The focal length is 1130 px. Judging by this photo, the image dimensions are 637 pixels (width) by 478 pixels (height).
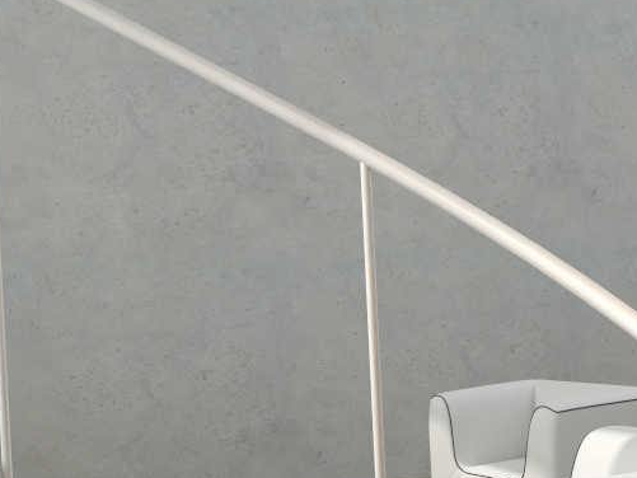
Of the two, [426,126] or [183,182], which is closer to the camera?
[183,182]

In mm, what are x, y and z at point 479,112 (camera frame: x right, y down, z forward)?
(1010, -790, 7128)

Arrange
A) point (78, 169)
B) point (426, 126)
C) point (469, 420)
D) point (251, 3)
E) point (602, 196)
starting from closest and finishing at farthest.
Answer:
point (469, 420) → point (78, 169) → point (251, 3) → point (426, 126) → point (602, 196)

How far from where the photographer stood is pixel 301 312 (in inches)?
259

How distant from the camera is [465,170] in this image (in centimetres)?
707

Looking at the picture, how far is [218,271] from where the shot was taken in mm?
6390

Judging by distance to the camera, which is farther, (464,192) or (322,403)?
(464,192)

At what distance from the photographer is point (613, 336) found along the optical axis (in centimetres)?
747

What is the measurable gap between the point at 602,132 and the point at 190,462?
11.4 ft

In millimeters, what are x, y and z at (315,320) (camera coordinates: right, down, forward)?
(-16, 484, 6619)

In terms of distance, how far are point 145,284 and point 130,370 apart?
0.48m

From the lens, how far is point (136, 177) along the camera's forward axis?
6226mm

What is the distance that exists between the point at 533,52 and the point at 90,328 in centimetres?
333

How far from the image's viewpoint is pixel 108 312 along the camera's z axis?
241 inches

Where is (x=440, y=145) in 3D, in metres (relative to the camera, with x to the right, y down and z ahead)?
(0.75, -0.57, 7.00)

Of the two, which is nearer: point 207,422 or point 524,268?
point 207,422

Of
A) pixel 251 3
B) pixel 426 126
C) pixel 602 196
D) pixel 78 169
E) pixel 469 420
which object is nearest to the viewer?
pixel 469 420

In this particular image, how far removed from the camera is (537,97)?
7304 mm

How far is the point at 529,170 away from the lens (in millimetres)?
7258

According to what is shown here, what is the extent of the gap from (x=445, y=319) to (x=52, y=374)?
95.5 inches

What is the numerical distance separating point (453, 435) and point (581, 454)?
4.10 ft

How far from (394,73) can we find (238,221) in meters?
1.37

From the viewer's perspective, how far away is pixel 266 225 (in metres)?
6.52
